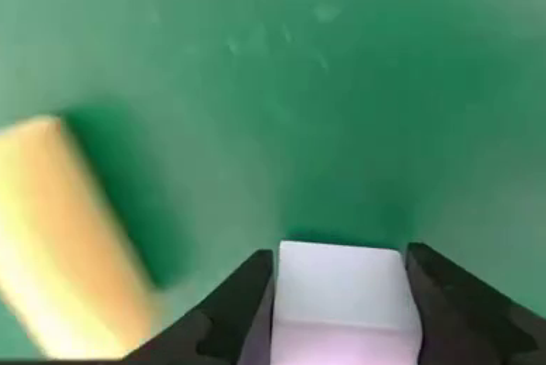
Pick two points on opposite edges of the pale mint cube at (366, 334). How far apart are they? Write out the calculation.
Actual span ≈ 2.8 cm
Edge pixels: (273, 327), (421, 339)
Span in pixels = √((421 − 273)² + (339 − 327)²) = 148 px
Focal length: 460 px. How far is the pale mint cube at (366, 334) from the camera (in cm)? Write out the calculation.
Depth = focal length × actual span ÷ span in pixels = 460 × 2.8 ÷ 148 = 8.7 cm
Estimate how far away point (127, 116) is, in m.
0.118
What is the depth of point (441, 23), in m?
0.092
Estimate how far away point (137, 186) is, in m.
0.129
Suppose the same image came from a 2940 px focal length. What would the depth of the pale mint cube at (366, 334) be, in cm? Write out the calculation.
Depth = focal length × actual span ÷ span in pixels = 2940 × 2.8 ÷ 148 = 55.6 cm
